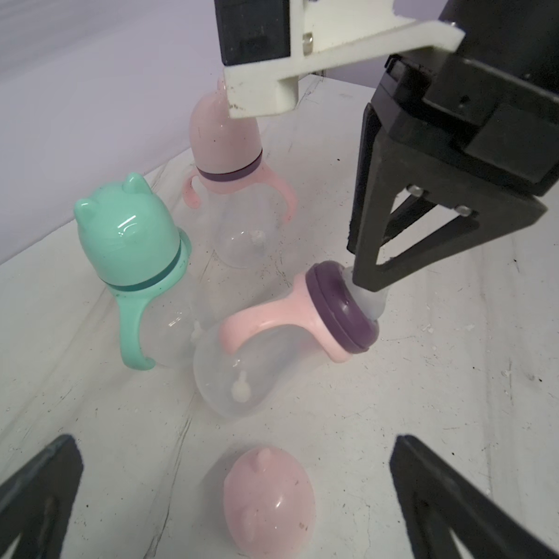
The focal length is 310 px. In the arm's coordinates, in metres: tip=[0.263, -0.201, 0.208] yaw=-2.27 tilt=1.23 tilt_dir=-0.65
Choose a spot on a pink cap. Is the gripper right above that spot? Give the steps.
Pink cap: pixel (268, 492)
Spot straight below the gripper: (277, 526)
Error right in the image ≈ -0.004 m
Error up in the image ≈ 0.017 m
Image right, in the arm's axes = (cos(yaw), sin(yaw)) = (cos(-2.27), sin(-2.27)) = (-0.644, -0.765)
Image up, in the arm's axes = (-sin(yaw), cos(yaw)) = (0.765, -0.644)
Move = error right × image right + error up × image up = -0.004 × (-0.644, -0.765) + 0.017 × (0.765, -0.644) = (0.016, -0.008) m
New position = tip + move = (0.263, -0.201) + (0.016, -0.008) = (0.279, -0.209) m
Distance to move = √(0.016² + (-0.008)²) = 0.018 m
Lined up (within 0.02 m)? 0.018 < 0.02, so yes
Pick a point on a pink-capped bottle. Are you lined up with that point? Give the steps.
Pink-capped bottle: pixel (309, 329)
Spot straight below the gripper: (277, 526)
Error right in the image ≈ 0.033 m
Error up in the image ≈ 0.088 m
Image right, in the arm's axes = (cos(yaw), sin(yaw)) = (cos(-2.27), sin(-2.27)) = (-0.644, -0.765)
Image up, in the arm's axes = (-sin(yaw), cos(yaw)) = (0.765, -0.644)
Move = error right × image right + error up × image up = 0.033 × (-0.644, -0.765) + 0.088 × (0.765, -0.644) = (0.046, -0.082) m
New position = tip + move = (0.263, -0.201) + (0.046, -0.082) = (0.309, -0.283) m
Distance to move = √(0.046² + (-0.082)²) = 0.094 m
Lined up (within 0.02 m)? 0.094 ≥ 0.02, so no
